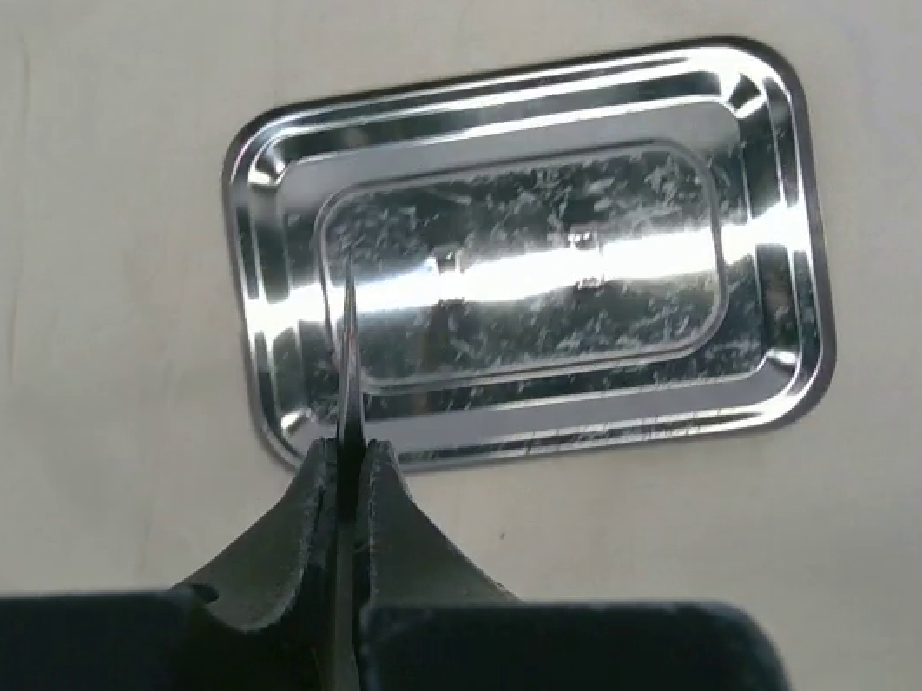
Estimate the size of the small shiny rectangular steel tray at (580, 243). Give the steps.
Actual span ≈ 24.5 cm
Edge pixels: (244, 302), (818, 222)
Apparent span = √((818 - 244)² + (302 - 222)²) = 580 px
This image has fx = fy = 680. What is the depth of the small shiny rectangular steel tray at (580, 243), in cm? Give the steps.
Depth = focal length × actual span / apparent span = 680 × 24.5 / 580 = 28.7 cm
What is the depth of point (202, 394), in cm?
30.8
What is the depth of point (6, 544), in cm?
32.0
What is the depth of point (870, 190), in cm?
27.8
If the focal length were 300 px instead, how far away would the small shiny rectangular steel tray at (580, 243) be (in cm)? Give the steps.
Depth = focal length × actual span / apparent span = 300 × 24.5 / 580 = 12.7 cm
